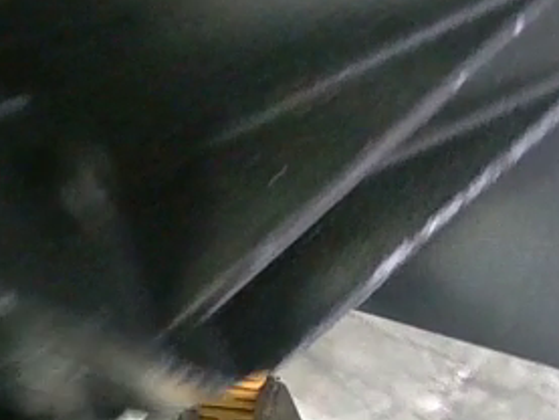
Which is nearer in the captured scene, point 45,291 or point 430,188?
point 45,291

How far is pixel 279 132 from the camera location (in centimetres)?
7.1

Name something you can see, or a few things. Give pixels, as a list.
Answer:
- yellow plug [233, 412]

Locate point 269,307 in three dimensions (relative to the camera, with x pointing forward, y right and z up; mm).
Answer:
(93, -1, -12)

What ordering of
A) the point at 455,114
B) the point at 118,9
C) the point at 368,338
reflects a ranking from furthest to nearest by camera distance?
the point at 368,338
the point at 455,114
the point at 118,9

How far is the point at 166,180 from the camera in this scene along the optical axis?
0.074 meters

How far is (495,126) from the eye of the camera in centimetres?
9.5

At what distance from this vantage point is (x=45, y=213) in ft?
0.197

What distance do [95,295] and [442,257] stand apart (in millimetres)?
94

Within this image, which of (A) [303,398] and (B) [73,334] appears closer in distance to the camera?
(B) [73,334]

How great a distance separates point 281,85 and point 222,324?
35 millimetres

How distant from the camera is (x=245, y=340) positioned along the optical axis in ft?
0.301

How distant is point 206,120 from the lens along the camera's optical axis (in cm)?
6.9

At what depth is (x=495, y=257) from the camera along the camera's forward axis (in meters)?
0.144

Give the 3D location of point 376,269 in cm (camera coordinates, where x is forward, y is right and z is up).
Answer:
(9.3, 1.1, -0.7)

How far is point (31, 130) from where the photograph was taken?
6.1 cm

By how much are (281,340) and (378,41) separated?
0.039m
